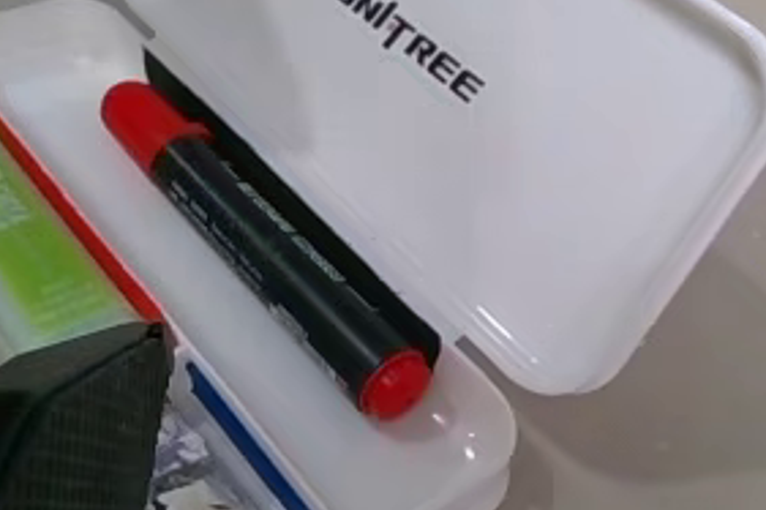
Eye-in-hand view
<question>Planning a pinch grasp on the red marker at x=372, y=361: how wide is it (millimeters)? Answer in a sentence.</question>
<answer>To grasp the red marker at x=372, y=361, the gripper must open about 17 mm.</answer>
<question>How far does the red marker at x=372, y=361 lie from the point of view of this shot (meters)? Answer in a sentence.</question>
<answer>The z-distance from the camera to the red marker at x=372, y=361 is 0.236 m.</answer>
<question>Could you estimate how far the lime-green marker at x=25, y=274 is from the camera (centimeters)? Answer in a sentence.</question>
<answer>Seen from the camera, the lime-green marker at x=25, y=274 lies at a depth of 24.7 cm.</answer>
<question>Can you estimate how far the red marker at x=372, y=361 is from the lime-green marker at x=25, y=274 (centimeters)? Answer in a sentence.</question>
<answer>distance from the lime-green marker at x=25, y=274 to the red marker at x=372, y=361 is roughly 8.3 cm</answer>
